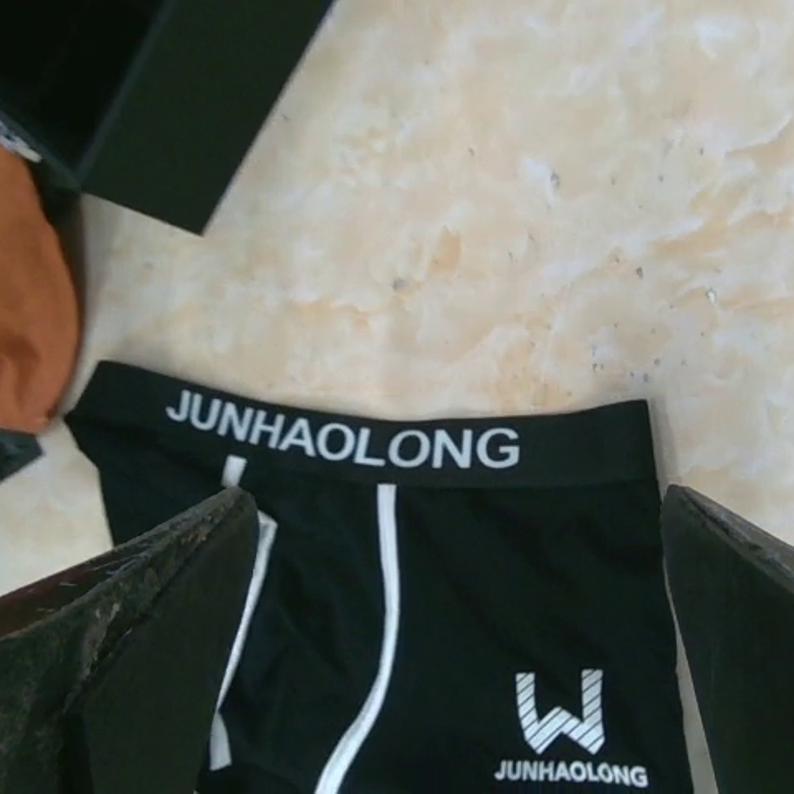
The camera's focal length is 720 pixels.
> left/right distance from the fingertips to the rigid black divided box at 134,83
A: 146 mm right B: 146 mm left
B
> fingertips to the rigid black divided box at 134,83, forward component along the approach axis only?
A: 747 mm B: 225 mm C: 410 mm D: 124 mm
B
